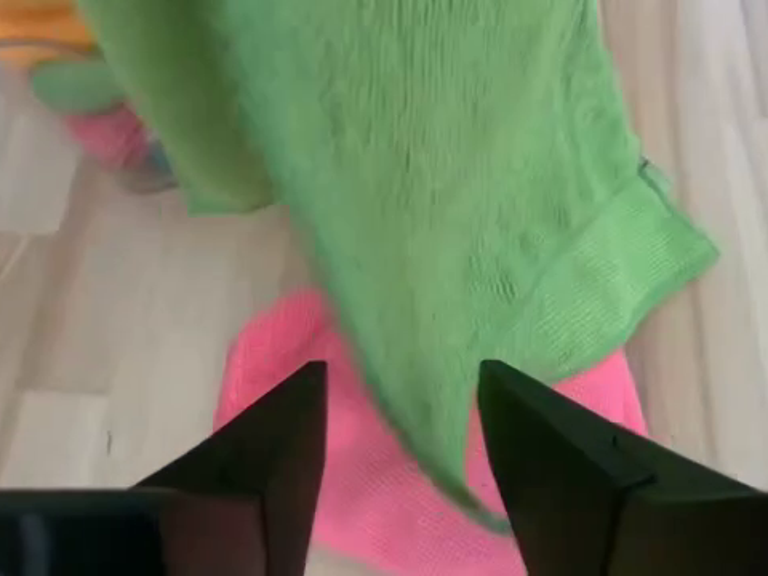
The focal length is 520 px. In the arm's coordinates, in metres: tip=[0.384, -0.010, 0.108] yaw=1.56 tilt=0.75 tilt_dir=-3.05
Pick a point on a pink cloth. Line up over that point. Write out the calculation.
Pink cloth: pixel (389, 522)
Where the gripper would land: (411, 438)
Offset right in the image ≈ -0.009 m
Offset up in the image ≈ -0.032 m
Image right, in the arm's axes = (cos(yaw), sin(yaw)) = (cos(1.56), sin(1.56)) = (0.011, 1.000)
Image up, in the arm's axes = (-sin(yaw), cos(yaw)) = (-1.000, 0.011)
Move = offset right · image right + offset up · image up = -0.009 · (0.011, 1.000) + (-0.032) · (-1.000, 0.011) = (0.032, -0.009) m
Goal = tip + move = (0.384, -0.010) + (0.032, -0.009) = (0.416, -0.019) m
Distance to move = √(0.032² + (-0.009)²) = 0.033 m
Lined up to begin with (within 0.02 m)? 0.033 ≥ 0.02, so no
